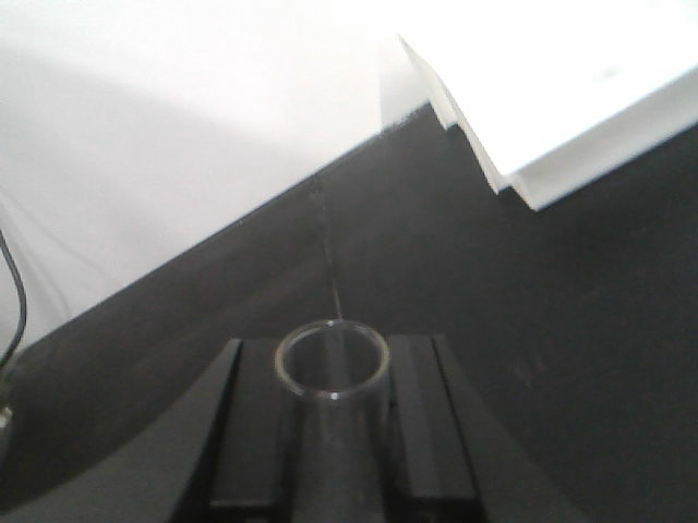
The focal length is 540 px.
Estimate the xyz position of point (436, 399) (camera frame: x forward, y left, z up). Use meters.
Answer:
(0.095, -0.017, -0.028)

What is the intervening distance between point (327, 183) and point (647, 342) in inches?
15.88

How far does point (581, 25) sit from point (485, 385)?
1.016ft

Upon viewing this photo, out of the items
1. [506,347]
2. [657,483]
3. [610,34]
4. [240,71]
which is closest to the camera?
[657,483]

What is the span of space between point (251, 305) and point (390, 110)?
0.871 feet

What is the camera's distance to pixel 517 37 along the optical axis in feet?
1.652

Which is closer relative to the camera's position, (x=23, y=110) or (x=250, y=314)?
(x=250, y=314)

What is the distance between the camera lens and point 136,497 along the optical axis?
6.8cm

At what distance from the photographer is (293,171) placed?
0.626m

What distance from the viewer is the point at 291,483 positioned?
0.082 metres

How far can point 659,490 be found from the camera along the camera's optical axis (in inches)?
8.84

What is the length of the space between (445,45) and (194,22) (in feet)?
0.812

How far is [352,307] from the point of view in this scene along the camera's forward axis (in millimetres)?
427

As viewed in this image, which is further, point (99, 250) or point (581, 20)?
point (99, 250)

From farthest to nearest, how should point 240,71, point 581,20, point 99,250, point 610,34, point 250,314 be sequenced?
point 99,250
point 240,71
point 250,314
point 581,20
point 610,34

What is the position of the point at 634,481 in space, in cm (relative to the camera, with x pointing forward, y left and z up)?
(23.2, -12.6, -10.4)

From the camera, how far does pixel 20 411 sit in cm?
61.3

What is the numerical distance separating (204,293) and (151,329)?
72 mm

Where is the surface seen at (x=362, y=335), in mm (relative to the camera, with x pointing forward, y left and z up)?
(100, -4, -18)

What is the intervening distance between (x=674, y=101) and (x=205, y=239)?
0.505 m

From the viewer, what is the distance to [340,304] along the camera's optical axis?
0.439 metres

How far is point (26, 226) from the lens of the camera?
0.629m

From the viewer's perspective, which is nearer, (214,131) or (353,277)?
(353,277)
